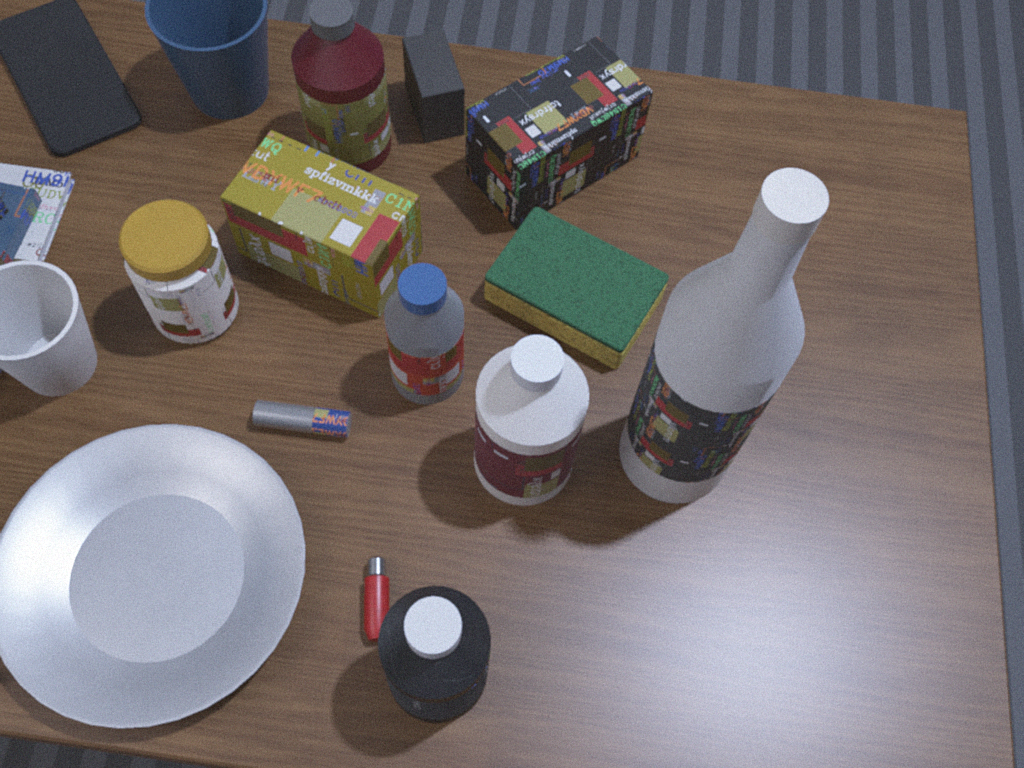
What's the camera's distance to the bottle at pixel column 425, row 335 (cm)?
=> 66.7
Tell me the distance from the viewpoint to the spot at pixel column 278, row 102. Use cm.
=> 86.1
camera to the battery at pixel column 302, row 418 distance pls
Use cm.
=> 72.1
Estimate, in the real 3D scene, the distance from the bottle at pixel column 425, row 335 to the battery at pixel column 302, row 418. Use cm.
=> 11.7
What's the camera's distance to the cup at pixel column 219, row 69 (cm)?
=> 78.8
